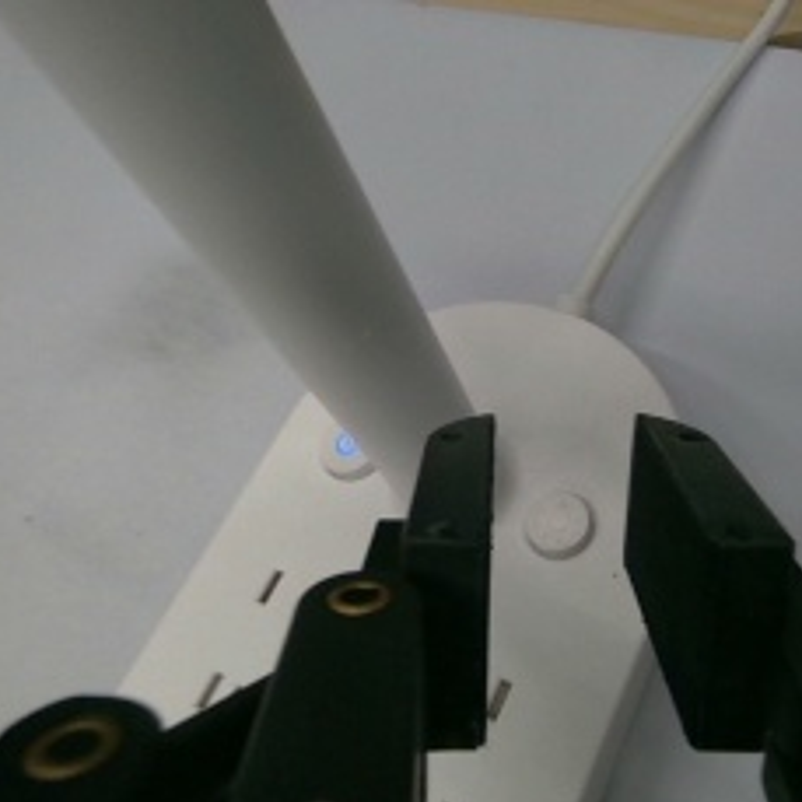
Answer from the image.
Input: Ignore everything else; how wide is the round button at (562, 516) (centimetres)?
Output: It's about 1.4 cm across.
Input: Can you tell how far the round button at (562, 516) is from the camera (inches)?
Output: The camera is 6.1 in from the round button at (562, 516).
